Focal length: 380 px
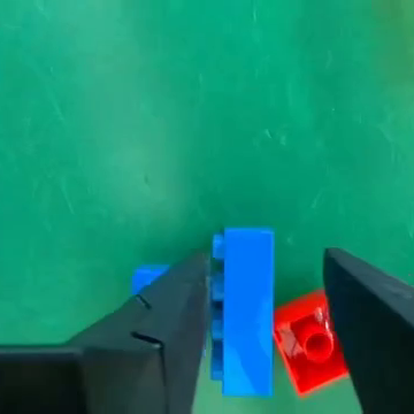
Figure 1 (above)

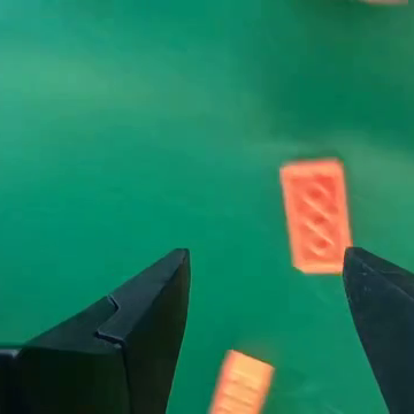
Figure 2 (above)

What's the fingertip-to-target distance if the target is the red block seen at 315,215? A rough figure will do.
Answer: 13 centimeters
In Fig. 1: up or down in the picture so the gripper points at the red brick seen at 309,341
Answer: down
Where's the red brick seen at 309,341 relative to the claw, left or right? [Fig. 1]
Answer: right
